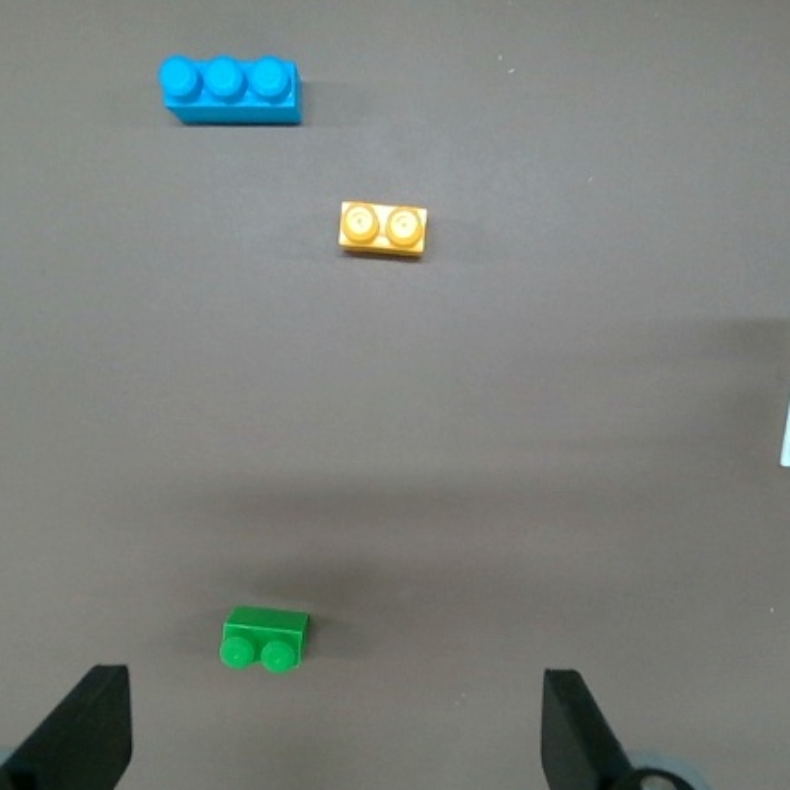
If the robot exchanged the positions of the yellow block @ [391, 231] and the green brick @ [263, 636], would the yellow block @ [391, 231] appear on the left or right of the green brick @ [263, 636]?
1) left 2) right
Answer: 1
If I flick the blue brick @ [220, 89] sideways toward whichever left-or-right border of the image is farthest, does it go right or left?
1) left 2) right
Answer: 2
If a gradient fades the image to black at its top edge, which of the green brick @ [263, 636] or the yellow block @ [391, 231] would be dimmed more?
1) the green brick 2) the yellow block
Answer: 2
Printing this photo line by line beginning at the top, would the blue brick @ [220, 89] start printing earlier than the green brick @ [263, 636]?
1) no 2) yes
Answer: 2
To slide the yellow block @ [391, 231] toward the blue brick @ [220, 89], which way should I push it, left or right, from the camera's view?
1) left 2) right
Answer: 1
Which side of the green brick @ [263, 636] do I nudge, left or right, so it ends up farther from the middle of the image?
1) left 2) right
Answer: 2
